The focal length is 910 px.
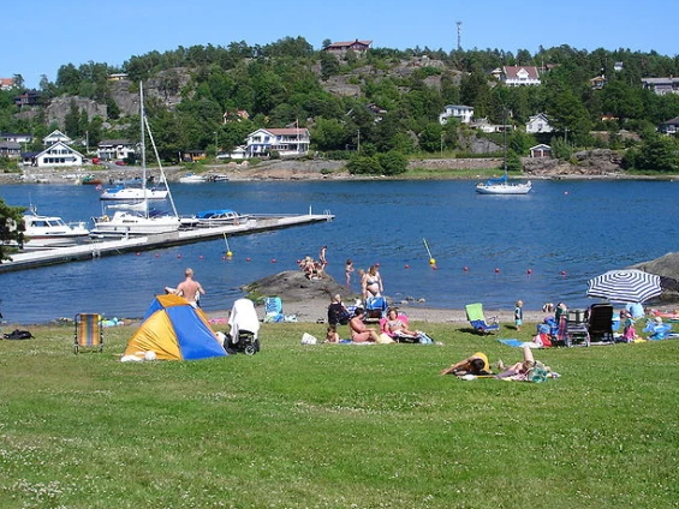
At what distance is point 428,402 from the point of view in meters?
12.2

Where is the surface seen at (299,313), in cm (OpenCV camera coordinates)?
(-124, 186, 2845)

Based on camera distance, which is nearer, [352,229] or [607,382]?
[607,382]

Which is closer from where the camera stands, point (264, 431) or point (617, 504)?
point (617, 504)

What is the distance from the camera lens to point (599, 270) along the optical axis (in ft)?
143

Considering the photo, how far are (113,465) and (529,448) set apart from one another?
4.42 meters

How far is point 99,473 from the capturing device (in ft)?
30.6

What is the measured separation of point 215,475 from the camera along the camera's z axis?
9207 mm

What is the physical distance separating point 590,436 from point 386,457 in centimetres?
242

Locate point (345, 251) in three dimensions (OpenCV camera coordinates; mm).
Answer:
(367, -182, 54832)

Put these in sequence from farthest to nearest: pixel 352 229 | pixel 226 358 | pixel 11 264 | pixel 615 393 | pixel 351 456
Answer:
pixel 352 229 > pixel 11 264 > pixel 226 358 > pixel 615 393 > pixel 351 456

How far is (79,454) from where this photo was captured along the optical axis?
390 inches

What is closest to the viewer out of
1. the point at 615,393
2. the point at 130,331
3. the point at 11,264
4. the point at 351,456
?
the point at 351,456

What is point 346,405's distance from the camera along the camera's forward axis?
39.9 ft

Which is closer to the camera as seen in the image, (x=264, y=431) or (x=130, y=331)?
(x=264, y=431)

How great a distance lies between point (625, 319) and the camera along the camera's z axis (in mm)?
20276

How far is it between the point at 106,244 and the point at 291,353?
128ft

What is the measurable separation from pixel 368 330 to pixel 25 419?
8.94 metres

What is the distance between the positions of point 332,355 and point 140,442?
626 centimetres

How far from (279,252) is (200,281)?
12.9 meters

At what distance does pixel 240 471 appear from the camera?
9.33m

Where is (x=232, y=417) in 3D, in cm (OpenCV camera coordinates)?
(-134, 205, 1150)

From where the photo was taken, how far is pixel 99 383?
13.9 metres
